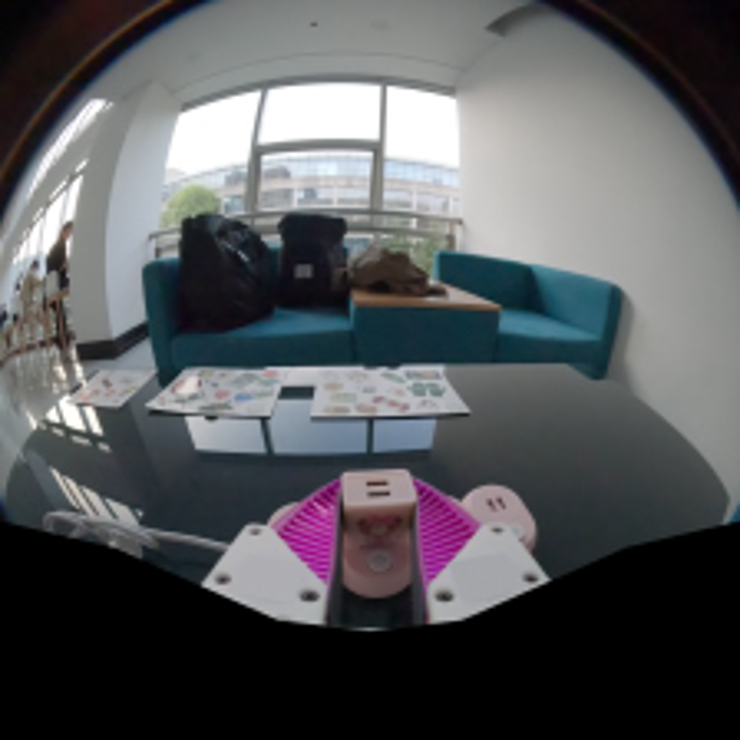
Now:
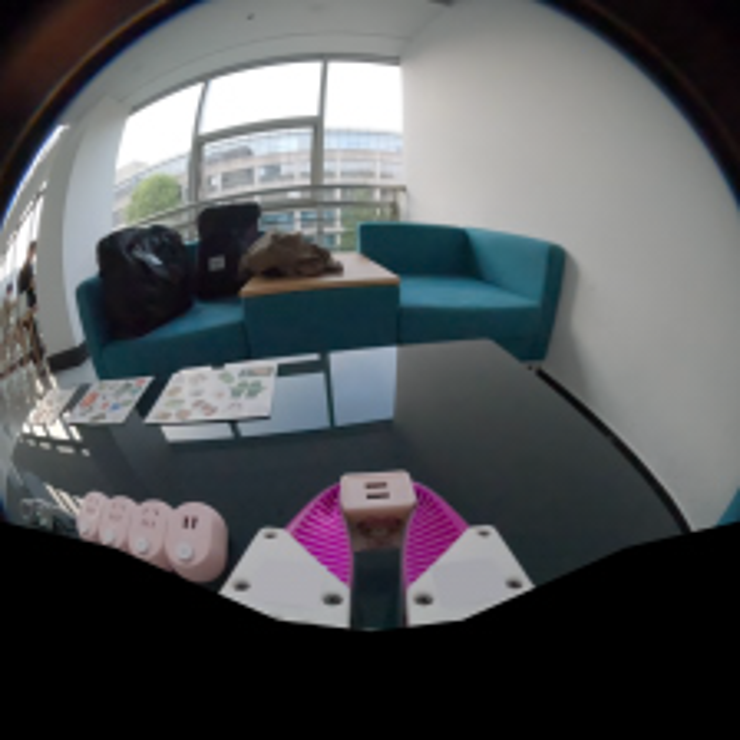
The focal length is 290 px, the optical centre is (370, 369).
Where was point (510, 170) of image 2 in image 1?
[572, 212]
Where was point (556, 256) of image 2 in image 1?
[616, 295]
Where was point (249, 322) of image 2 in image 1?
[357, 331]
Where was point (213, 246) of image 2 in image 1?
[299, 253]
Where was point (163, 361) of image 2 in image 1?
[253, 361]
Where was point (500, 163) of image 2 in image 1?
[562, 205]
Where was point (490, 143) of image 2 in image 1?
[553, 184]
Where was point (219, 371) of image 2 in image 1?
[378, 371]
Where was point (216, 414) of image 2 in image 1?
[409, 410]
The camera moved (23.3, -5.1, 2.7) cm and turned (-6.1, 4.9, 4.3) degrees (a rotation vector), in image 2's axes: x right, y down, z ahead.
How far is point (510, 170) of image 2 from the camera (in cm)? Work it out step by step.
Same point in image 1: (572, 212)
Lens distortion: too large to triangulate
Depth ≈ 103.1 cm
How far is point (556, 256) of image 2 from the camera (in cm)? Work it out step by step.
Same point in image 1: (616, 295)
Lens distortion: too large to triangulate
Depth ≈ 87.9 cm
